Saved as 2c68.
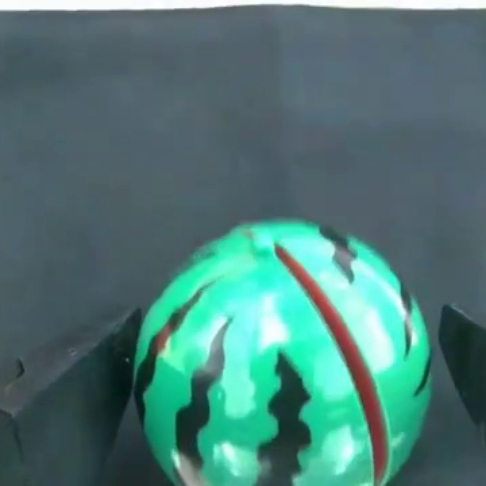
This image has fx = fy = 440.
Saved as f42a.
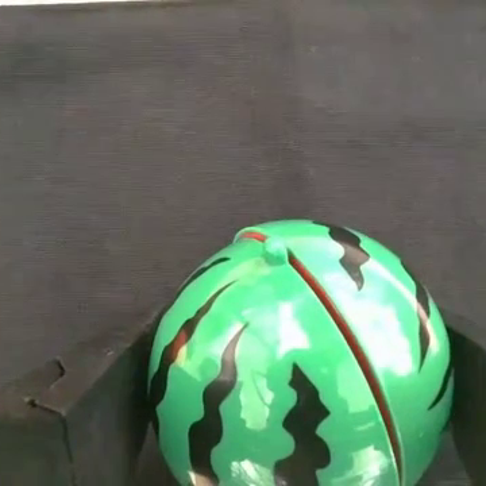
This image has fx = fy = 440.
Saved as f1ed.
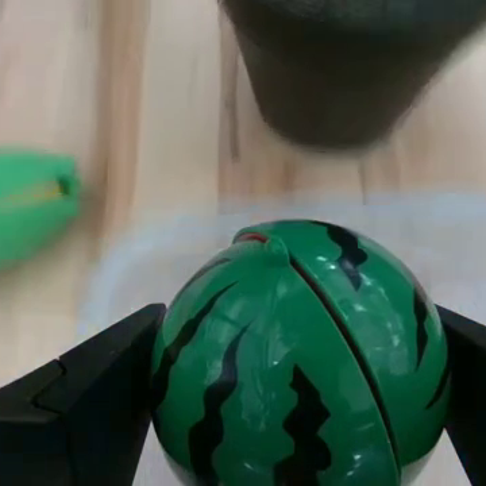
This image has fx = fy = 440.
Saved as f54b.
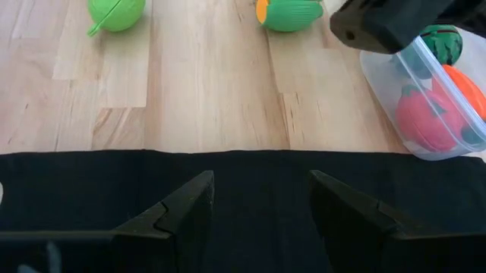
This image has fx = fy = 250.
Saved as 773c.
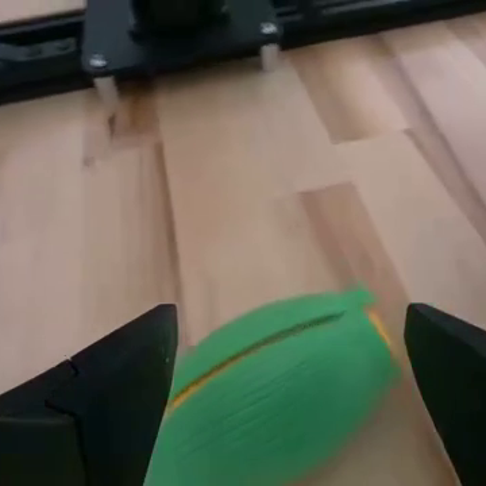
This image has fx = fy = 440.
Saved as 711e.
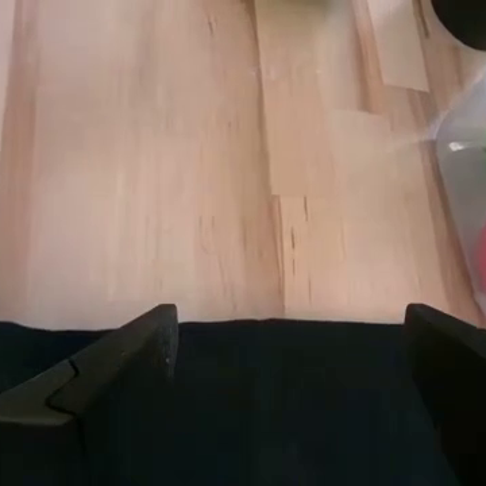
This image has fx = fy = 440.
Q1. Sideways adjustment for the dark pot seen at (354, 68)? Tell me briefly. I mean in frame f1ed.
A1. 2.2 centimetres to the right or so.

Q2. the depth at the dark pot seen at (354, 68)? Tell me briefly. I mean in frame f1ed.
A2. Depth: 14.8 centimetres.

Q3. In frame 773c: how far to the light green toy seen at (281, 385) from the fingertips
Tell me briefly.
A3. 3.5 centimetres.

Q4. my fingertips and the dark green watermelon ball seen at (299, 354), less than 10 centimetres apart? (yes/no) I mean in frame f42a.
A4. yes

